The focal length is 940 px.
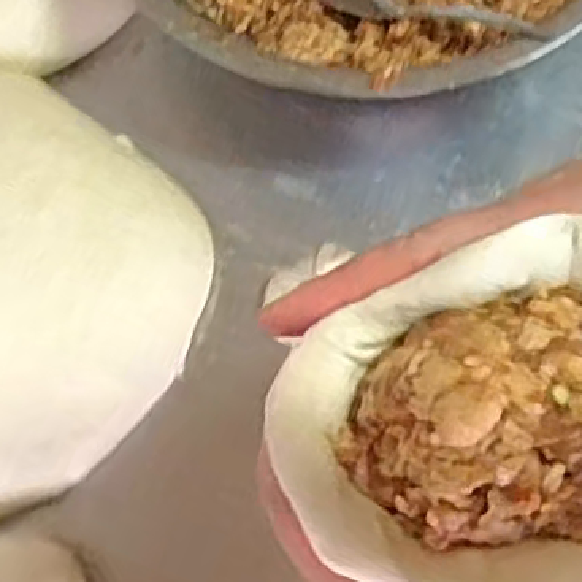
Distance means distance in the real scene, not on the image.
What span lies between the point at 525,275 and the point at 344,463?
2.55 inches

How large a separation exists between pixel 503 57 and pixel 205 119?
8.53 inches

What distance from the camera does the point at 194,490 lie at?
57.3cm

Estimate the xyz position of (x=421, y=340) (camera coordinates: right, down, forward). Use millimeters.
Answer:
(34, 12, 240)

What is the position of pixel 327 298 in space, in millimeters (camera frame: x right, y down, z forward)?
(10, 2, 255)

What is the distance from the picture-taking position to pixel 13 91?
585 mm

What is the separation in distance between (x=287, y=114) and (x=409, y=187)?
9.8 centimetres

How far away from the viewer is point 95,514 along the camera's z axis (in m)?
0.56

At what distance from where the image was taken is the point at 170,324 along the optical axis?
0.56 meters

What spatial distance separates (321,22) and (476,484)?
15.81 inches

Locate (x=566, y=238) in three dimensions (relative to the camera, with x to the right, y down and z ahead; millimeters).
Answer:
(70, -13, 231)

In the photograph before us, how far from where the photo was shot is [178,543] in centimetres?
57.0

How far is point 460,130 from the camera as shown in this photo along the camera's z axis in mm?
582

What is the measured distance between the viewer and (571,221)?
0.763 ft

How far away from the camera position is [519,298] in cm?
24.0

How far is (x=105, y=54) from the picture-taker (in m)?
0.64

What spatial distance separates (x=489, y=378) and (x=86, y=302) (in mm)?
370
